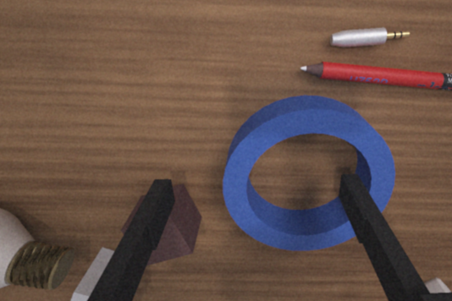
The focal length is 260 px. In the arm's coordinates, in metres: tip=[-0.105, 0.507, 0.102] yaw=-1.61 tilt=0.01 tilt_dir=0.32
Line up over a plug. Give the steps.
Plug: at (365, 37)
Going straight down, the gripper lands at: (256, 165)
Offset right in the picture ≈ 0.059 m
Offset up in the picture ≈ 0.084 m
Picture right, in the arm's axes = (cos(yaw), sin(yaw)) = (cos(-1.61), sin(-1.61)) = (-0.039, -0.999)
Picture up, in the arm's axes = (-sin(yaw), cos(yaw)) = (0.999, -0.039)
Move = offset right × picture right + offset up × picture up = 0.059 × (-0.039, -0.999) + 0.084 × (0.999, -0.039) = (0.082, -0.062) m
Goal = tip + move = (-0.105, 0.507) + (0.082, -0.062) = (-0.023, 0.445) m
Length of the move = √(0.082² + (-0.062)²) = 0.103 m
Already lined up (within 0.02 m)? 0.103 ≥ 0.02, so no
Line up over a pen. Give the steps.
Pen: at (409, 78)
Going straight down, the gripper lands at: (256, 165)
Offset right in the picture ≈ 0.088 m
Offset up in the picture ≈ 0.061 m
Picture right, in the arm's axes = (cos(yaw), sin(yaw)) = (cos(-1.61), sin(-1.61)) = (-0.039, -0.999)
Picture up, in the arm's axes = (-sin(yaw), cos(yaw)) = (0.999, -0.039)
Move = offset right × picture right + offset up × picture up = 0.088 × (-0.039, -0.999) + 0.061 × (0.999, -0.039) = (0.058, -0.090) m
Goal = tip + move = (-0.105, 0.507) + (0.058, -0.090) = (-0.047, 0.417) m
Length of the move = √(0.058² + (-0.090)²) = 0.107 m
Already lined up (within 0.02 m)? 0.107 ≥ 0.02, so no
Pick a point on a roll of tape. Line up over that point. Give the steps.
Roll of tape: at (316, 220)
Going straight down, the gripper lands at: (256, 165)
Offset right in the picture ≈ 0.041 m
Offset up in the picture ≈ -0.039 m
Picture right, in the arm's axes = (cos(yaw), sin(yaw)) = (cos(-1.61), sin(-1.61)) = (-0.039, -0.999)
Picture up, in the arm's axes = (-sin(yaw), cos(yaw)) = (0.999, -0.039)
Move = offset right × picture right + offset up × picture up = 0.041 × (-0.039, -0.999) + (-0.039) × (0.999, -0.039) = (-0.041, -0.039) m
Goal = tip + move = (-0.105, 0.507) + (-0.041, -0.039) = (-0.146, 0.468) m
Length of the move = √((-0.041)² + (-0.039)²) = 0.057 m
Already lined up (within 0.02 m)? 0.057 ≥ 0.02, so no
